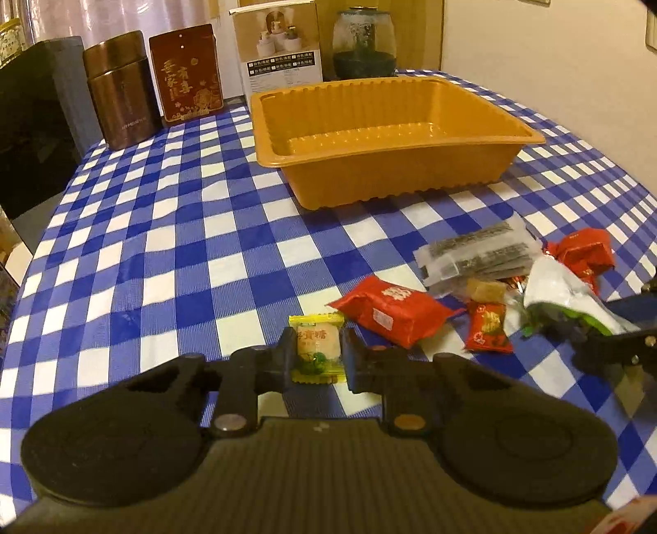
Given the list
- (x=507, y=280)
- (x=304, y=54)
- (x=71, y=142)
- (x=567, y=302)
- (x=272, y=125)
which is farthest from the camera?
(x=71, y=142)

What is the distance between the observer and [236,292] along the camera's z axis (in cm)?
20.2

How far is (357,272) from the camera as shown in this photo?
211mm

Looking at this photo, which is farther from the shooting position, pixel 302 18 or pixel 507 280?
pixel 302 18

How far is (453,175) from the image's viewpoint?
25.8cm

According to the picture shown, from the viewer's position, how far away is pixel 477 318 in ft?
0.52

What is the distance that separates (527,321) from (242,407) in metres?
0.19

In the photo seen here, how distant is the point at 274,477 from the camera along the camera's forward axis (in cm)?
4.4

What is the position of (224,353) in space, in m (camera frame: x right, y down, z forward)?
(-0.056, 0.055, 0.169)

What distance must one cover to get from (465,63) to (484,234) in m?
0.66

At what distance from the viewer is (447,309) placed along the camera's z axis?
0.16 m

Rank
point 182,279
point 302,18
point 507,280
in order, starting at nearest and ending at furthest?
point 507,280 → point 182,279 → point 302,18

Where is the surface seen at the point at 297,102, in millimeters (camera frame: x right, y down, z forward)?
(-28, -196, 346)

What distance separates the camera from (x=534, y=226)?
23.1 centimetres

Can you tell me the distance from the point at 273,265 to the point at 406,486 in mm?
187

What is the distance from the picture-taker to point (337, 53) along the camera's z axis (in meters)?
0.50

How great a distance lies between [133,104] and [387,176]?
1.386ft

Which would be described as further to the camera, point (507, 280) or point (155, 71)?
point (155, 71)

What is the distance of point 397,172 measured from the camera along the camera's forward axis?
240 millimetres

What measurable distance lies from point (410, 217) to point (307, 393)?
0.551 feet

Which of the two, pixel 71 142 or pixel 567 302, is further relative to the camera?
pixel 71 142

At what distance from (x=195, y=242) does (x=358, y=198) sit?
14.4cm

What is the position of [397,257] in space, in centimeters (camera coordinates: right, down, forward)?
(5.7, -0.2, 22.0)
